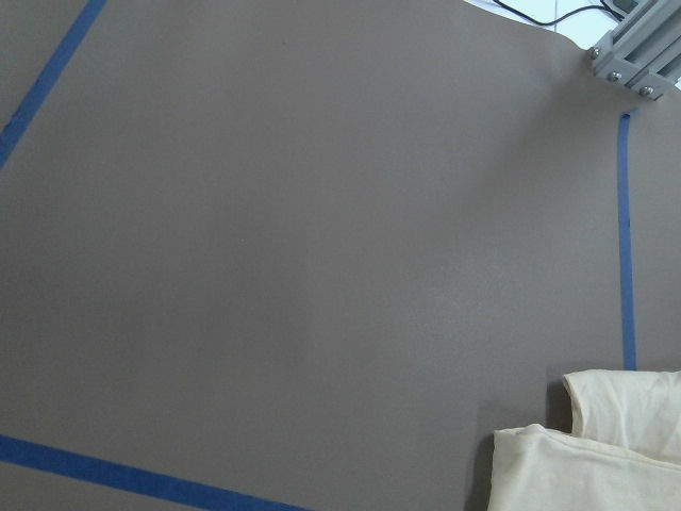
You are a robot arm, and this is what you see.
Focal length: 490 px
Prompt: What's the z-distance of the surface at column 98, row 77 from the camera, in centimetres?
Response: 30 cm.

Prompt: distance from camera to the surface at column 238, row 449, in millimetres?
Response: Close to 242 mm.

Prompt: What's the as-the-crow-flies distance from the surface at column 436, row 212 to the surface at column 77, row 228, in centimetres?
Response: My estimate is 21 cm.

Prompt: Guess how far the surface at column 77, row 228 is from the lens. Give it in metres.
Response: Approximately 0.26 m.

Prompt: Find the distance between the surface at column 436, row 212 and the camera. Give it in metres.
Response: 0.32 m.

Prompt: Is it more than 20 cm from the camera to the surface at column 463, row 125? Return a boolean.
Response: True

